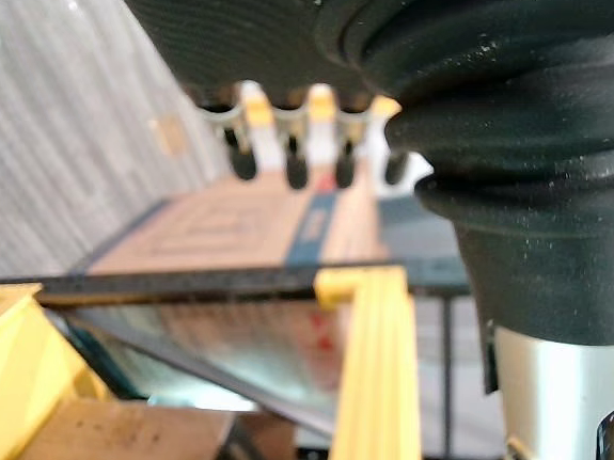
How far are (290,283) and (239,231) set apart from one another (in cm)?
33.6

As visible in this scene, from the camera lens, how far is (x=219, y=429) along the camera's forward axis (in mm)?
383

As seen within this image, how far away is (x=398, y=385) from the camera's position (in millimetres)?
245

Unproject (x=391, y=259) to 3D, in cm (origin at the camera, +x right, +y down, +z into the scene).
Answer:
(10.2, 3.6, 38.4)

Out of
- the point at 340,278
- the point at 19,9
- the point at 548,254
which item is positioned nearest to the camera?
the point at 548,254

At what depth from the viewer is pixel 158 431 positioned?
392 millimetres

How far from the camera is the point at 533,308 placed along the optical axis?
0.206 ft

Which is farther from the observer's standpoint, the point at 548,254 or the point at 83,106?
the point at 83,106

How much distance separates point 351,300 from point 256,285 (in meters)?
0.12

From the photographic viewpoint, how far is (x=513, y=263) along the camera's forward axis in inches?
2.48

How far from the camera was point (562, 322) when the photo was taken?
0.06m

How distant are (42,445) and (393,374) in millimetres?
471

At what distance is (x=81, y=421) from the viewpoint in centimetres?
42.4

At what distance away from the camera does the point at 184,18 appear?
0.242ft

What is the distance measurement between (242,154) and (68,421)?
1.651 feet

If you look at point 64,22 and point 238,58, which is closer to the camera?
point 238,58

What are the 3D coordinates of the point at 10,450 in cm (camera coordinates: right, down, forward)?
(-37.8, 28.1, 38.9)

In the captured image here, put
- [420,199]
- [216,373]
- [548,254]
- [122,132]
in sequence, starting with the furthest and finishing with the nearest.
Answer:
[122,132]
[216,373]
[420,199]
[548,254]

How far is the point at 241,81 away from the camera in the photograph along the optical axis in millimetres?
95

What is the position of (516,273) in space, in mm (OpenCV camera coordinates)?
(42, 9, 64)

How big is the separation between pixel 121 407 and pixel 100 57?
790 mm

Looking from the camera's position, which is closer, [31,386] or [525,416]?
[525,416]
